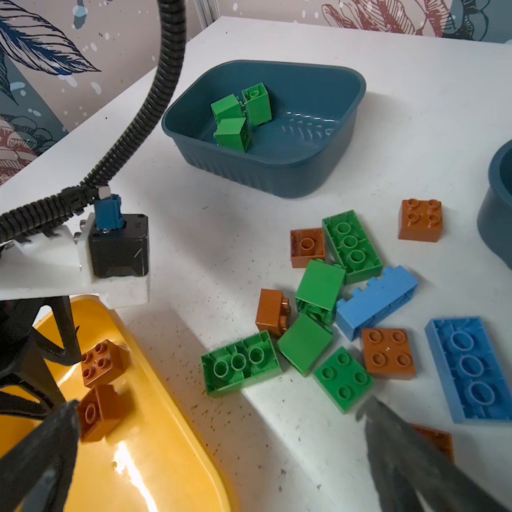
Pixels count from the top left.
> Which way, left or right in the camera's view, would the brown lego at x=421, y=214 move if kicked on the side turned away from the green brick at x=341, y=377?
Left.
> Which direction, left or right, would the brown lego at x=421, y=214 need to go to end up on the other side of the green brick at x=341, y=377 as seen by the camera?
Left.
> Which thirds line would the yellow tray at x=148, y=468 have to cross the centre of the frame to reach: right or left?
Right.
